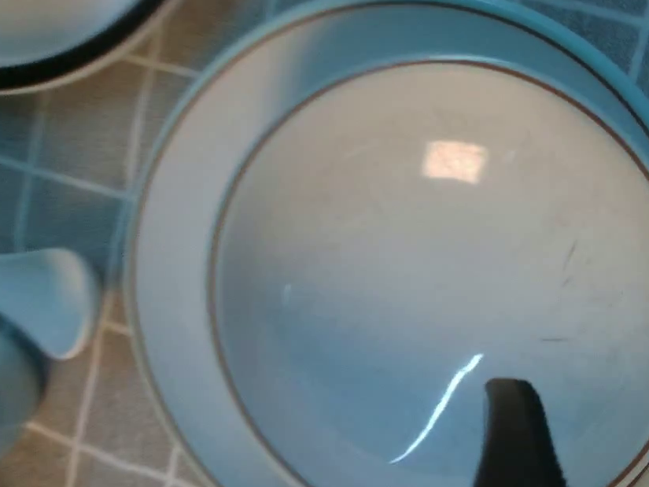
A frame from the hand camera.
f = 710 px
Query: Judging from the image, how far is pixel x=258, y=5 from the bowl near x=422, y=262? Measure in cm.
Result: 10.2 centimeters
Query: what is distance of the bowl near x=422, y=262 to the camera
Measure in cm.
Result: 22.1 centimeters
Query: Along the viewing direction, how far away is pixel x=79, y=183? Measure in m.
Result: 0.263 meters
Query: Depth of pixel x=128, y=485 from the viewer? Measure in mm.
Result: 264 millimeters
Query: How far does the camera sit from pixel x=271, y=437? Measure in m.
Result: 0.195 meters
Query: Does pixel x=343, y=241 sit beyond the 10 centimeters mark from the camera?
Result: Yes
